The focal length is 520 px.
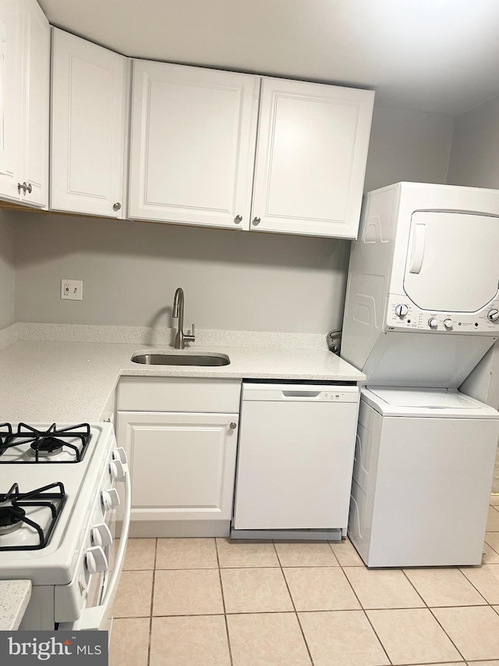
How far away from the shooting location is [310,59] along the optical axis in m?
2.24

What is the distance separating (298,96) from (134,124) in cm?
77

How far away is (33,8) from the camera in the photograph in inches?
71.9

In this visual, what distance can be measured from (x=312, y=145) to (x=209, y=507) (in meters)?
1.80

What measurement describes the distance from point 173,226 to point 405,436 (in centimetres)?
157

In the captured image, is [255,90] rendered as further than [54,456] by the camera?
Yes

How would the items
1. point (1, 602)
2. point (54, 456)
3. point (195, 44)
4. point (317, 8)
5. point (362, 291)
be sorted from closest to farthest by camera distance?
point (1, 602) < point (54, 456) < point (317, 8) < point (195, 44) < point (362, 291)

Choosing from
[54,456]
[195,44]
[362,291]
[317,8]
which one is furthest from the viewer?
[362,291]

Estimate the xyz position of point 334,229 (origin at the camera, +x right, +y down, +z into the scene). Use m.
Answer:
(0.42, -0.51, 2.60)

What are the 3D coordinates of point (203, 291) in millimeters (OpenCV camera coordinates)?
(-255, -228, 2873)

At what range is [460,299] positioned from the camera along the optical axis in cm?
232

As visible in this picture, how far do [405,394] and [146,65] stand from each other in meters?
1.94

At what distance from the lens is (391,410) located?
7.62ft

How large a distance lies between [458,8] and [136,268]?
1835 mm

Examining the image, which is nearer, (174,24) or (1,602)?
(1,602)

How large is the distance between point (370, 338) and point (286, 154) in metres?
0.96

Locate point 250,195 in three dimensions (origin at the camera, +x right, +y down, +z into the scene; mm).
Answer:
(6, -660, 2508)

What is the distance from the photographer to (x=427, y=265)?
2273 mm

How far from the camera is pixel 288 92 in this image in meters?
2.44

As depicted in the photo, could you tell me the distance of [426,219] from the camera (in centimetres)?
225

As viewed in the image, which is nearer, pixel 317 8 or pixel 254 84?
pixel 317 8

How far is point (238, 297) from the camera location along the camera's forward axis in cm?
291

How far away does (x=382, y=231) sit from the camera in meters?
2.41
